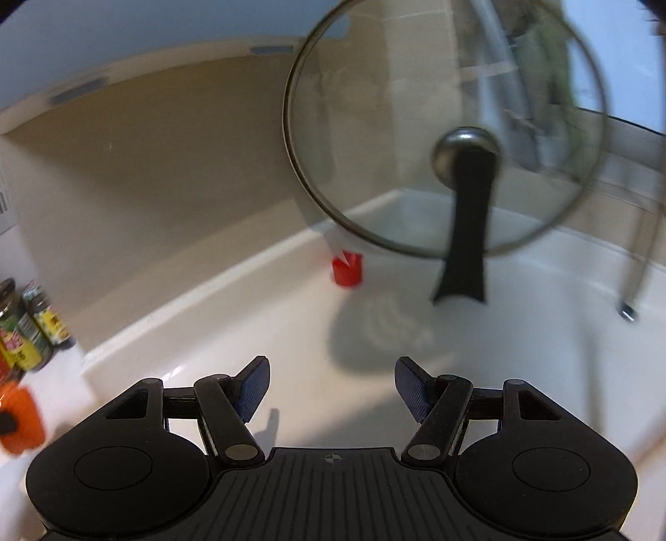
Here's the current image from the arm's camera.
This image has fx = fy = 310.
How wide does the small red cap measure? Report lengths in centimetres. No need to be exact. Number only. -> 3
Let me know the depth of the small red cap. Report lengths in centimetres. No need to be exact. Number only. -> 36
